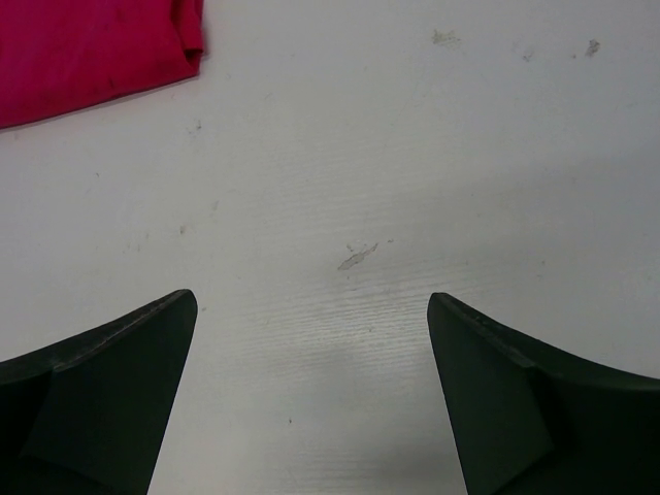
Report the depth value at the point at (25, 216). Use a full sentence.
Along the camera's viewing axis, the point at (25, 216) is 33.8 centimetres out.
What's the range from the camera to the point at (31, 202)? Use a full sentence.
The distance from the camera to the point at (31, 202) is 34.1 centimetres.
the point at (269, 142) further from lens than the point at (367, 268)
Write 1 for yes and 0 for no.
1
Give the depth of the point at (110, 286) relative to the camera. Use a full sentence.
The picture puts the point at (110, 286) at a depth of 29.6 centimetres.
